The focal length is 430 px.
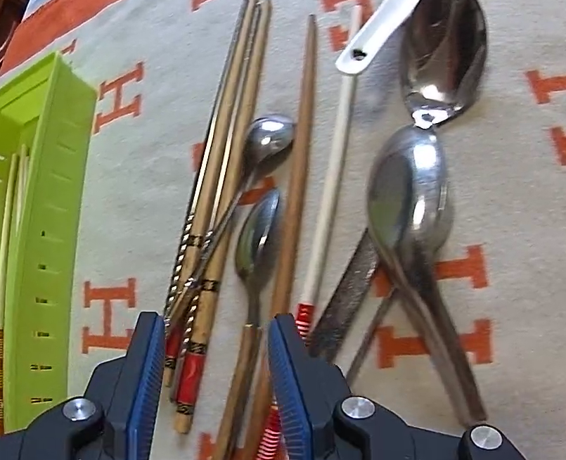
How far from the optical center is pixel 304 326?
0.177m

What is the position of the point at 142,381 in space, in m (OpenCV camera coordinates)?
(-0.030, 0.034, 0.087)

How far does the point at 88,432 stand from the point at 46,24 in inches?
17.38

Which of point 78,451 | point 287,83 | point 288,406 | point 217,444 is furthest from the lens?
point 287,83

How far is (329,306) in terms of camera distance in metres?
0.178

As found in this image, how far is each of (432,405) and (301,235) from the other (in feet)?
0.306

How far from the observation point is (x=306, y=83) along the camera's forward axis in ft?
0.678

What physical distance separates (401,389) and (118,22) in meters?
0.324

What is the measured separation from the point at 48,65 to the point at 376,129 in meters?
0.233

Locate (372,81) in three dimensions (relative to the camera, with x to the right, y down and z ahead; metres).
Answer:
(0.044, -0.070, 0.195)

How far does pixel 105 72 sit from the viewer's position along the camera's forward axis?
0.953 ft

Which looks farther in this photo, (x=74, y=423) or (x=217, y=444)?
(x=217, y=444)

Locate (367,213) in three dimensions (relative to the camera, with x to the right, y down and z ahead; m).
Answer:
(0.034, -0.006, 0.169)

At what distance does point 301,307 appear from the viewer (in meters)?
0.179

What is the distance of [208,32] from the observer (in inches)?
9.85

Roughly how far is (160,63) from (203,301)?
16.3 centimetres

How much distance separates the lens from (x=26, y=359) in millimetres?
210

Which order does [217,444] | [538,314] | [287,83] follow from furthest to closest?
1. [287,83]
2. [217,444]
3. [538,314]

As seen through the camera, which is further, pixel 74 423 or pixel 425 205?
pixel 425 205

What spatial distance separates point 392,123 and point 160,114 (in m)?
0.143

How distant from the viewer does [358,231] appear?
0.601 ft

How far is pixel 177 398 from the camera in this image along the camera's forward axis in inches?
7.69

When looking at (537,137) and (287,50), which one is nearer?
(537,137)
